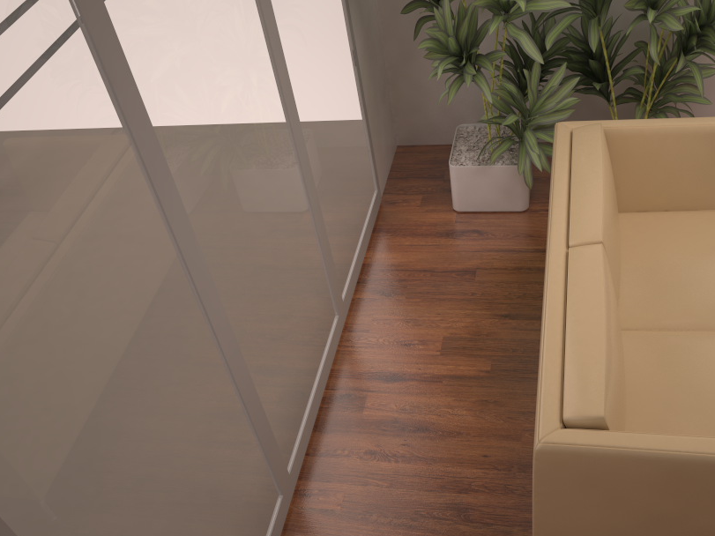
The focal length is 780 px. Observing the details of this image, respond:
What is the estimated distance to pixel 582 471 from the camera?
2.27m

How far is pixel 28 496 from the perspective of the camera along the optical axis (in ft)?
5.23

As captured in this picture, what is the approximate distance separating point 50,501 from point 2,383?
31 centimetres

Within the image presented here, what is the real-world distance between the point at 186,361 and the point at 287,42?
4.64ft

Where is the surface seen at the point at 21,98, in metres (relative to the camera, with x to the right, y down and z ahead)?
(-0.67, -0.34, 1.60)

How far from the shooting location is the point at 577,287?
2.67 m

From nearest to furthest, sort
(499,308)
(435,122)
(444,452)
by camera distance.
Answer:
1. (444,452)
2. (499,308)
3. (435,122)

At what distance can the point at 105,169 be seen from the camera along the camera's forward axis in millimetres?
1880

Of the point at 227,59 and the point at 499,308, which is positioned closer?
the point at 227,59

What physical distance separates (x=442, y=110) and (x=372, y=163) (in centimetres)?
72

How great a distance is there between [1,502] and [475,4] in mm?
2708

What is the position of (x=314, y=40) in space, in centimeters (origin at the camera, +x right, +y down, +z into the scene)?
(-18, -96, 340)

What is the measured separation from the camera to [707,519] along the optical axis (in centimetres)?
231

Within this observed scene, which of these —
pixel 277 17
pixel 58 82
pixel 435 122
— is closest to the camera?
pixel 58 82

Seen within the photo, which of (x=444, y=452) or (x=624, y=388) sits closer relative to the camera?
(x=624, y=388)

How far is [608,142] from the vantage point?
136 inches

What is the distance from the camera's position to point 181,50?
2.25m

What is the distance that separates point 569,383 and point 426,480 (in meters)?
1.00

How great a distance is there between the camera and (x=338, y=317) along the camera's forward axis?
3770 mm

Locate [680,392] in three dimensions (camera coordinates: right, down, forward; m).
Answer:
(1.16, 0.45, 2.76)

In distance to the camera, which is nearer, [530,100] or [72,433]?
[72,433]

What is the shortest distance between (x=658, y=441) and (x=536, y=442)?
34 cm

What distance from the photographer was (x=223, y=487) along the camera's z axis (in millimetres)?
2519
